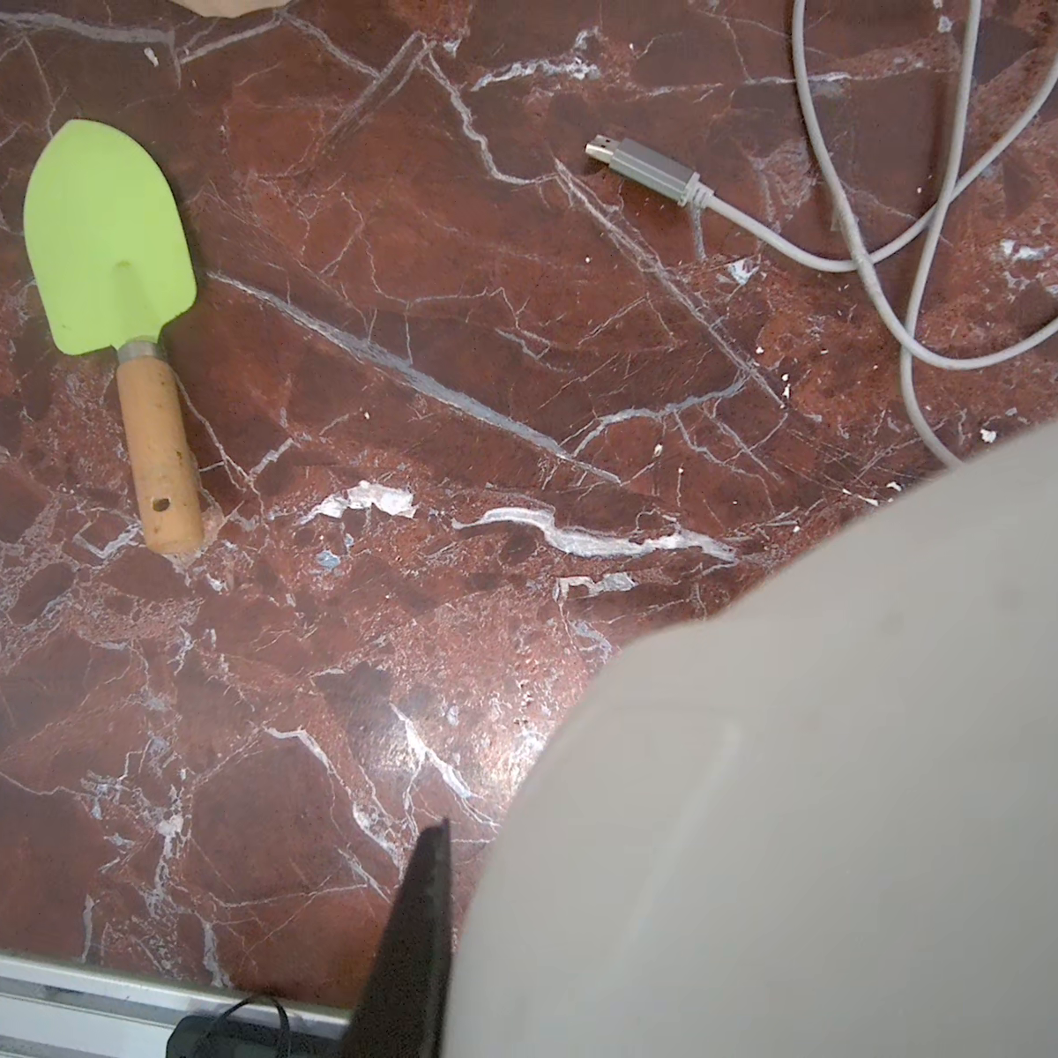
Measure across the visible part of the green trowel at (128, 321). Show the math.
Actual size ≈ 19.5 cm
Endpoints: (70, 121), (195, 550)
Size in pixels = √((195 − 70)² + (550 − 121)²) = 447 px
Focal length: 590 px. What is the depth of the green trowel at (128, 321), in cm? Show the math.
Distance from the camera = focal length × actual size ÷ size in pixels = 590 × 19.5 ÷ 447 = 25.7 cm
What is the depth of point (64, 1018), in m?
0.305
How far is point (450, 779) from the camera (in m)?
0.281
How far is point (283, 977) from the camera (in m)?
0.294
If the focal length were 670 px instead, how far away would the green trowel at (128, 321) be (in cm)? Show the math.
Distance from the camera = focal length × actual size ÷ size in pixels = 670 × 19.5 ÷ 447 = 29.2 cm
